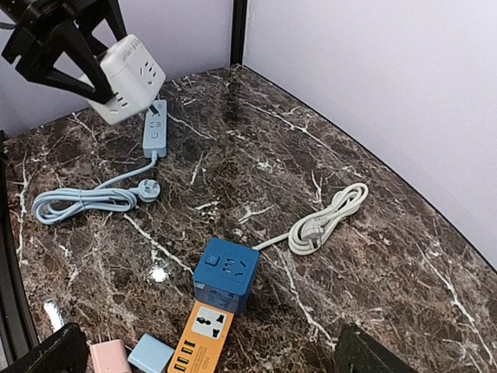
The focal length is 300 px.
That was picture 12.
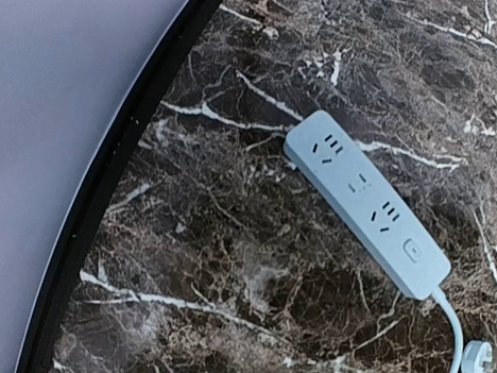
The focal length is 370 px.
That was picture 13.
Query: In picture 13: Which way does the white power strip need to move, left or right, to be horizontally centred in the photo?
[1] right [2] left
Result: [2]
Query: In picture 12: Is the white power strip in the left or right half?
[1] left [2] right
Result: [1]
